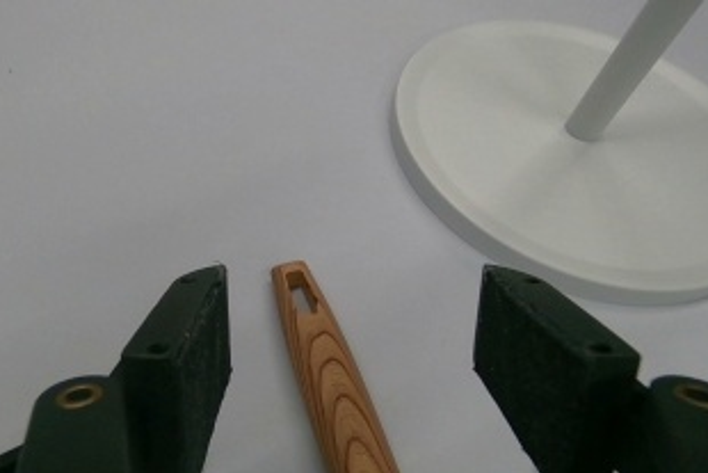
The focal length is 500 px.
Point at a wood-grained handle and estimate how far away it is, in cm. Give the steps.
Position in the image: (359, 462)
Edges: (311, 420), (369, 399)
Apparent span = sqrt((369 - 311)^2 + (420 - 399)^2) = 62 px
Physical span ≈ 2.1 cm
Depth = focal length * physical span / apparent span = 500 * 2.1 / 62 = 16.9 cm
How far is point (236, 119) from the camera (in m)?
0.270
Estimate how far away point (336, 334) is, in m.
0.187
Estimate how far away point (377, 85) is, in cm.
29.5
